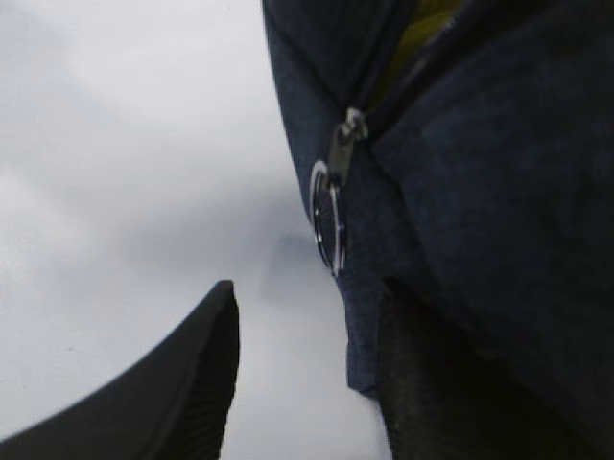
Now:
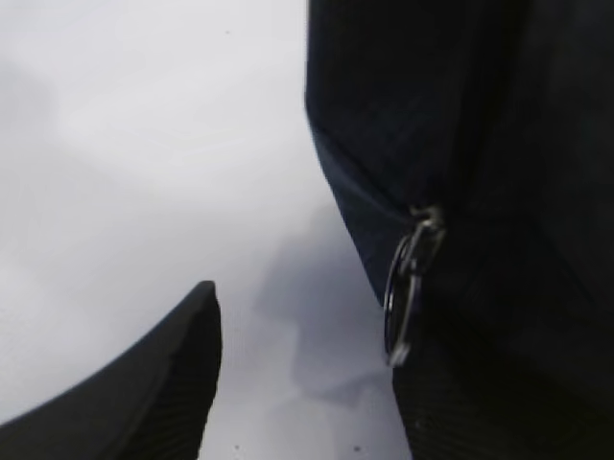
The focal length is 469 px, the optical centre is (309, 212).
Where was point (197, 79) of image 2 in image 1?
[186, 48]
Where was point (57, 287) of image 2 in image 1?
[60, 201]
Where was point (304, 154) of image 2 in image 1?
[274, 116]
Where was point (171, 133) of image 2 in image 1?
[162, 90]
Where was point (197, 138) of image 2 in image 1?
[185, 96]
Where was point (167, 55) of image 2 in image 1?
[159, 26]
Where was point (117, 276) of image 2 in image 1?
[114, 195]
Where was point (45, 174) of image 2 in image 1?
[47, 113]
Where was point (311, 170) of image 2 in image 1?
[279, 128]
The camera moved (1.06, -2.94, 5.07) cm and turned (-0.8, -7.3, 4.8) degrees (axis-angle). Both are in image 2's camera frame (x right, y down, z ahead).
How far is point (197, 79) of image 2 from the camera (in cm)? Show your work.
In image 1: (186, 48)
Lens distortion: small
Without the rotation = (186, 48) rotated by (0.8, 7.3, -4.8) degrees = (235, 53)
Disparity in x = 235 - 197 = 38 px
Pixels from centre = 235 - 309 = -74 px
Depth = (focal length · move right - pixels from centre · move ahead) / disparity = (469 · 1.06 - (-74) · 5.07) / 38 = (497.14 - (-375.18)) / 38 = 872.32 / 38 = 23.0 cm
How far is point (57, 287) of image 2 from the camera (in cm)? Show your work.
In image 1: (60, 201)
Lens distortion: small
Without the rotation = (60, 201) rotated by (0.8, 7.3, -4.8) degrees = (132, 213)
Disparity in x = 132 - 57 = 75 px
Pixels from centre = 132 - 309 = -177 px
Depth = (focal length · move right - pixels from centre · move ahead) / disparity = (469 · 1.06 - (-177) · 5.07) / 75 = (497.14 - (-897.39)) / 75 = 1394.53 / 75 = 18.6 cm
